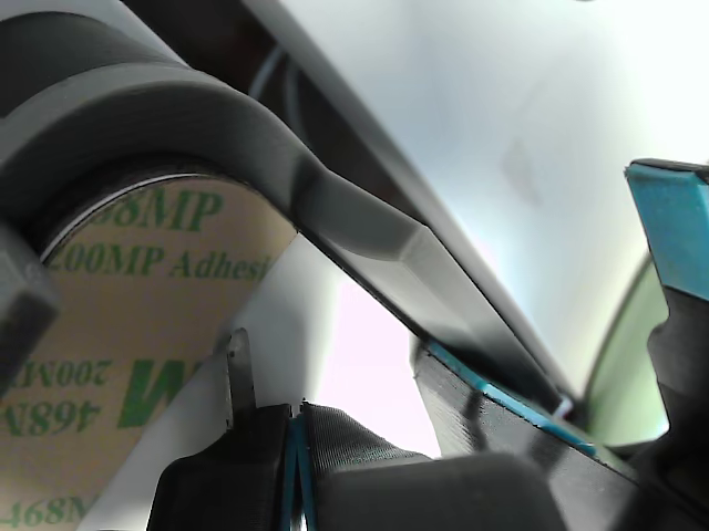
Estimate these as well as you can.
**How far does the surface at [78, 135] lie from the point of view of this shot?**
approx. 8.4 cm

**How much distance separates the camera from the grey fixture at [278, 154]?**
approx. 10.7 cm

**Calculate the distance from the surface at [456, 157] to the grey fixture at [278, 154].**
approx. 20.3 cm

